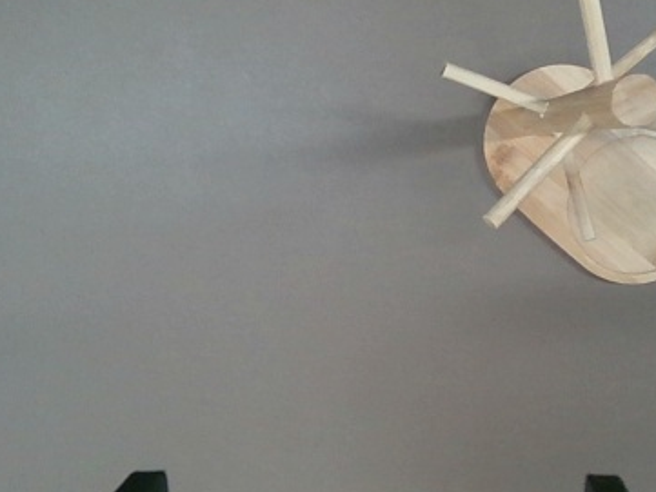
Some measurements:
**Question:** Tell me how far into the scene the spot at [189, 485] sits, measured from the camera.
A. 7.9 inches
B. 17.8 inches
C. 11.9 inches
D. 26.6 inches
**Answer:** D

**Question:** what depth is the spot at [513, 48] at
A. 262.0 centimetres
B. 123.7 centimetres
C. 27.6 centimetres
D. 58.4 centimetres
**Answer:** D

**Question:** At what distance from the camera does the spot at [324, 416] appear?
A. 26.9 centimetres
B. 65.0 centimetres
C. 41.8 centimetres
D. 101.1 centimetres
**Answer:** B

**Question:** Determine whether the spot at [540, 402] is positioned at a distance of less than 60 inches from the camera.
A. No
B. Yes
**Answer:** B

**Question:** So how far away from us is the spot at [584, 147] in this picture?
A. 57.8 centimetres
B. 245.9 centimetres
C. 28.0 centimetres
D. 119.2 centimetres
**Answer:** A

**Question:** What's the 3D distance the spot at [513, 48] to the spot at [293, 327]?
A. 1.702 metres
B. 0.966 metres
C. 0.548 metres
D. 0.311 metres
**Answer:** D

